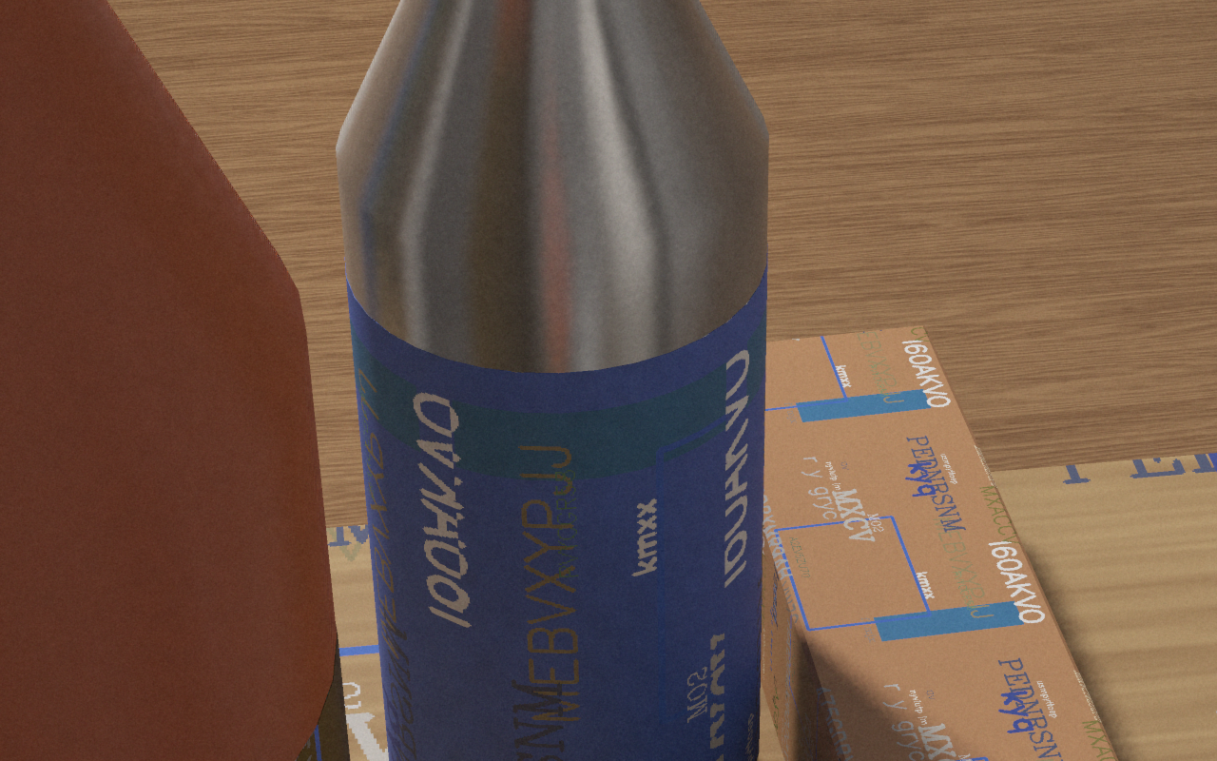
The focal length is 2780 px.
pixel [876, 430] distance from viewpoint:
48.7 centimeters
pixel [1201, 586] camera depth:
50.7 centimeters
pixel [506, 557] or pixel [1009, 130] nearer camera:
pixel [506, 557]
pixel [179, 759]-to-pixel [960, 438] depth gap:
24.5 centimeters
sensor-to-pixel [1079, 51] distance:
213.5 centimeters
line length pixel [1009, 130] to pixel [1201, 586]:
156.1 centimeters
pixel [876, 430]–pixel [1079, 51] distance:
169.8 centimeters
